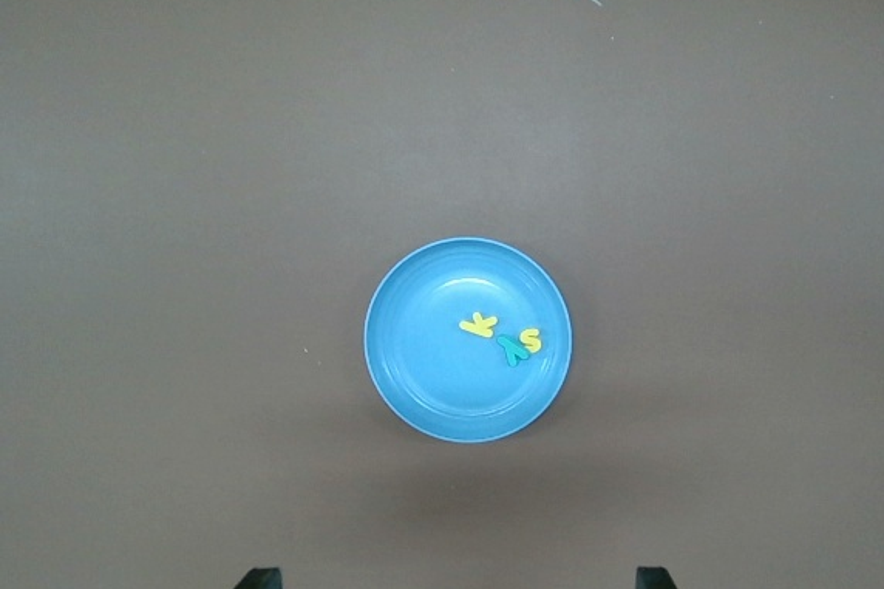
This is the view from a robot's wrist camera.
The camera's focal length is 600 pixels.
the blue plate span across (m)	0.199
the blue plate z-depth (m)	0.591
